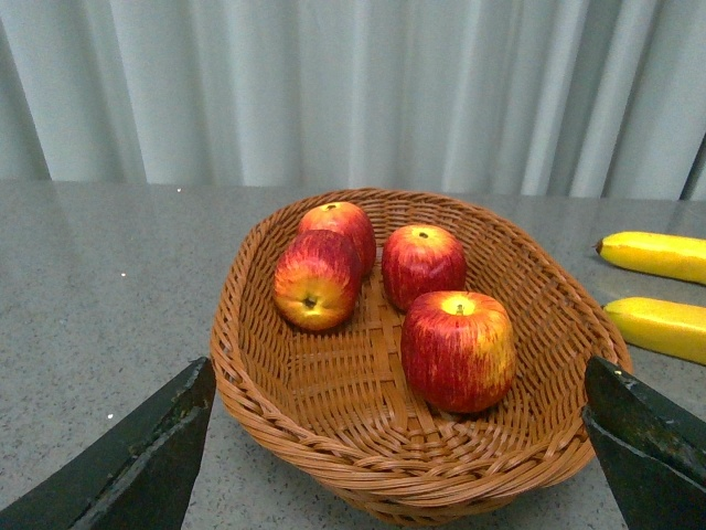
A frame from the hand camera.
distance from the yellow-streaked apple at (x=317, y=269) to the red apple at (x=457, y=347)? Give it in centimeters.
11.4

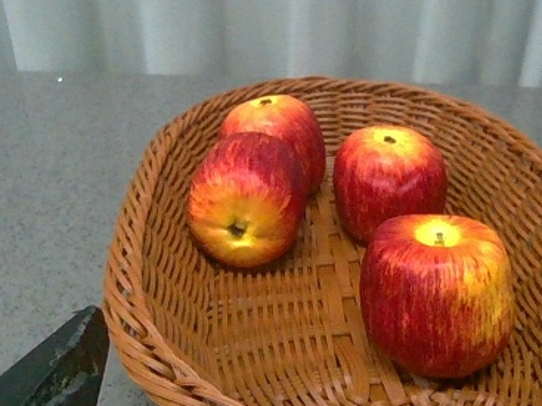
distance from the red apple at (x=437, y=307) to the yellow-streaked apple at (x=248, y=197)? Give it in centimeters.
11.5

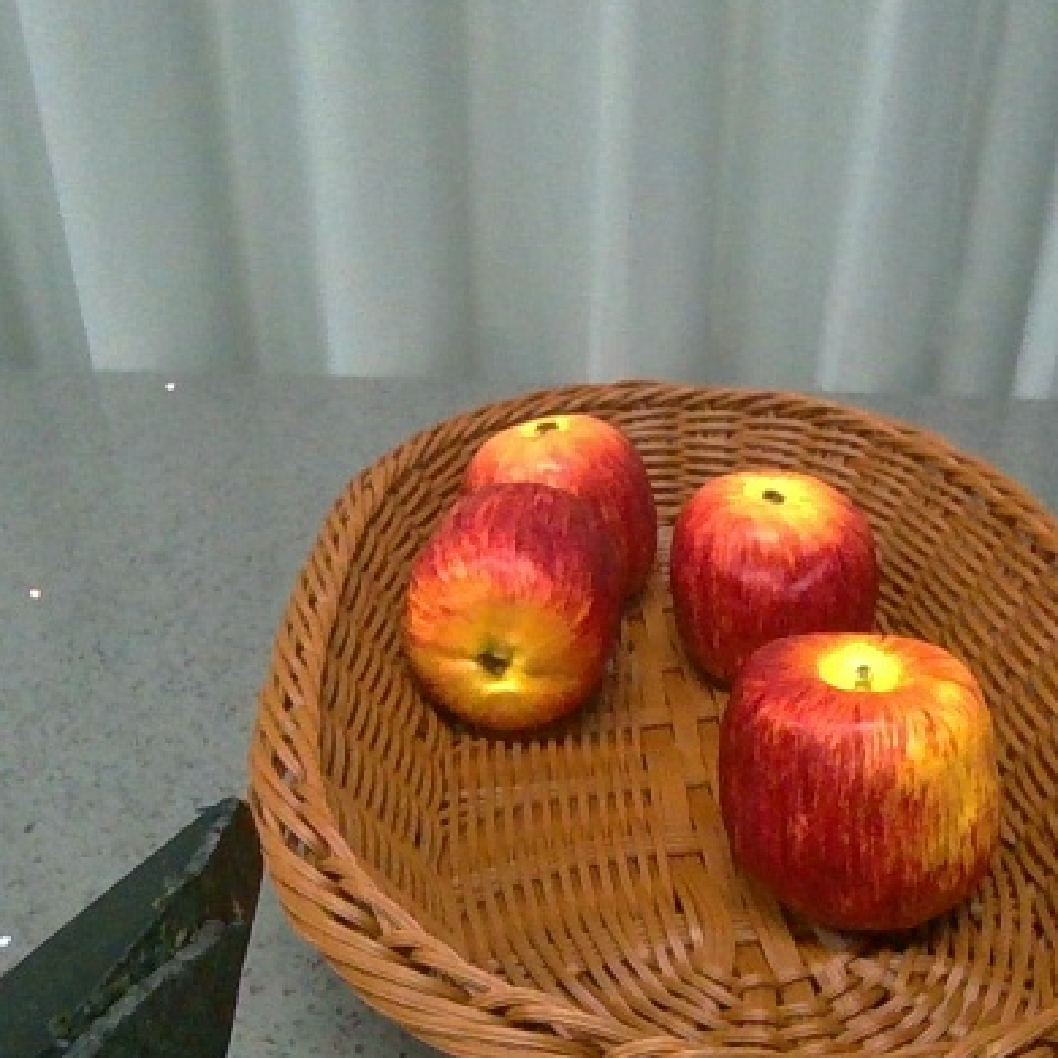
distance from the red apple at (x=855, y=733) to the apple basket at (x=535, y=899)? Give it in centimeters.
9.6

